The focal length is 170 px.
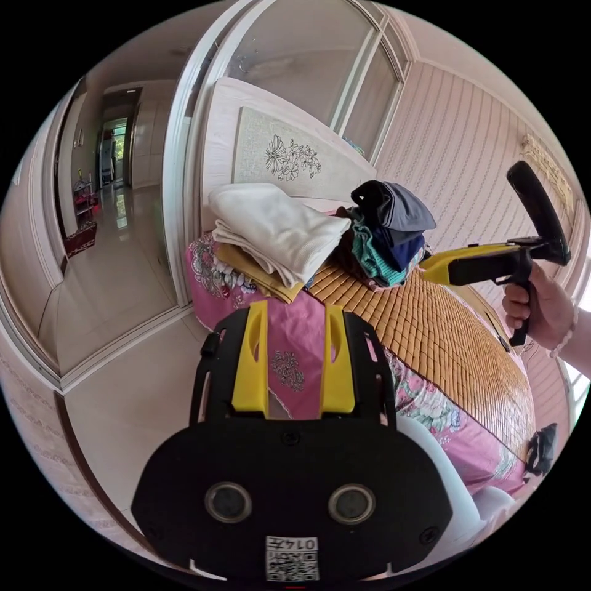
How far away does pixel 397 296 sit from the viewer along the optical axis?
1.879ft

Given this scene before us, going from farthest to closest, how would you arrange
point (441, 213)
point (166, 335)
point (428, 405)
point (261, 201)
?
point (441, 213) > point (166, 335) > point (261, 201) > point (428, 405)

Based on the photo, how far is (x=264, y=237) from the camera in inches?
12.35

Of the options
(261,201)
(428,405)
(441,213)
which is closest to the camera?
(428,405)

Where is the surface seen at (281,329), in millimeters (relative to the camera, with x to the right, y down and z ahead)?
(-34, 62, 383)

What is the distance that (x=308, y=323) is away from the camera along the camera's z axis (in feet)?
1.235

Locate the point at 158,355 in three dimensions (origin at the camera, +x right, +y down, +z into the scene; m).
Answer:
(-0.709, 0.275, 0.696)

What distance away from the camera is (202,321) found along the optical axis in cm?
66.2

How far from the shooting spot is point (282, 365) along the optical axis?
17.26 inches

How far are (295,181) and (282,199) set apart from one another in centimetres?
42.4

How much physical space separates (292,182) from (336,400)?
901 millimetres

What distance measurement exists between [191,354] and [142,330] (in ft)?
1.164

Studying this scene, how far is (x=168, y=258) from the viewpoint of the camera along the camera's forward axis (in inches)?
25.53

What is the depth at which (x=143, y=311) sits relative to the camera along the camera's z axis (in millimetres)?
817

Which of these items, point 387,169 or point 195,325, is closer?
point 195,325

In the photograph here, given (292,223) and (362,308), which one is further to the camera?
(362,308)

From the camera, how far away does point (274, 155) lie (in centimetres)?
55.4

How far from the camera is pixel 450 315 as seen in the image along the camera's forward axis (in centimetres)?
63.8

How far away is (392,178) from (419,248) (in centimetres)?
176.4

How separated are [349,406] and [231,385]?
5.0 cm

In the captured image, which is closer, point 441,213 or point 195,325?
point 195,325

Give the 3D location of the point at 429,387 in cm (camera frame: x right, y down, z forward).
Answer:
(31.3, 20.1, 30.6)

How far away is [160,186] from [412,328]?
99.9 centimetres
